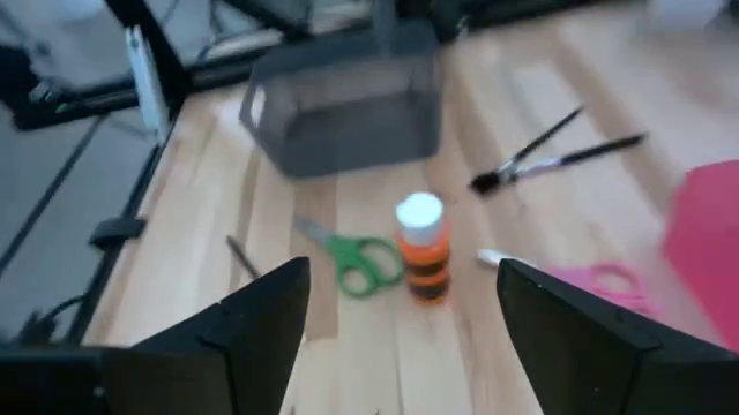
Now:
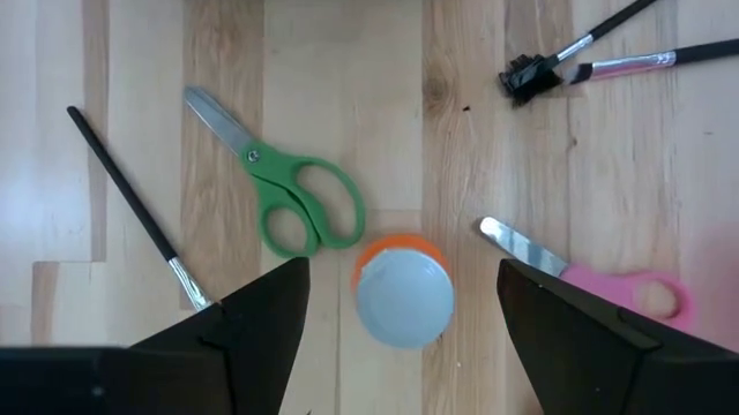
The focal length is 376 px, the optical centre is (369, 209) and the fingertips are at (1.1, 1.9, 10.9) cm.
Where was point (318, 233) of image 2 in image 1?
[375, 278]
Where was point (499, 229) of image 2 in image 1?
[490, 252]
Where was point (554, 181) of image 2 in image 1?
[518, 229]
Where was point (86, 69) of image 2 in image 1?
[238, 218]
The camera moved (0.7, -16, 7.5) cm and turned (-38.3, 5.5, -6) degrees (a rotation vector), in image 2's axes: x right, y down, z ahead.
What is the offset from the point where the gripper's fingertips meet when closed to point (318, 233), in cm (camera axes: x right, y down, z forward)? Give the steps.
Same point in image 1: (375, 278)
Lens distortion: small
With the camera's turn undone = (375, 278) rotated by (38.3, -5.5, 6) degrees = (343, 8)
Disparity in y = 8 − 233 = -225 px
Pixels from centre = 8 − 209 = -201 px
Depth = (focal length × move down − pixels from centre × move ahead) / disparity = (376 × (-16) − (-201) × 7.5) / (-225) = (-6016 − (-1507.5)) / (-225) = -4508.5 / (-225) = 20.0 cm
Right of the camera = (x − centre x) × depth / focal length = (318 − 369) × 20.0 / 376 = -2.7 cm
Down from the camera = (y − centre y) × depth / focal length = (233 − 209) × 20.0 / 376 = 1.3 cm
Offset = (right, down, depth) − fingertips = (-2.7, 1.3, 20.0) − (1.1, 1.9, 10.9) = (-3.8, -0.6, 9.1) cm
Between the fingers? no
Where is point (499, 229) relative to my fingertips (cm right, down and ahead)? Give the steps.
Same point in image 1: (490, 252)
Lens distortion: small
With the camera's turn undone = (490, 252) rotated by (38.3, -5.5, 6) degrees = (474, -7)
Disparity in y = -7 − 229 = -236 px
Pixels from centre = -7 − 209 = -216 px
Depth = (focal length × move down − pixels from centre × move ahead) / disparity = (376 × (-16) − (-216) × 7.5) / (-236) = (-6016 − (-1620)) / (-236) = -4396 / (-236) = 18.6 cm
Right of the camera = (x − centre x) × depth / focal length = (499 − 369) × 18.6 / 376 = 6.4 cm
Down from the camera = (y − centre y) × depth / focal length = (229 − 209) × 18.6 / 376 = 1.0 cm
Offset = (right, down, depth) − fingertips = (6.4, 1.0, 18.6) − (1.1, 1.9, 10.9) = (5.3, -0.9, 7.7) cm
Between the fingers? no
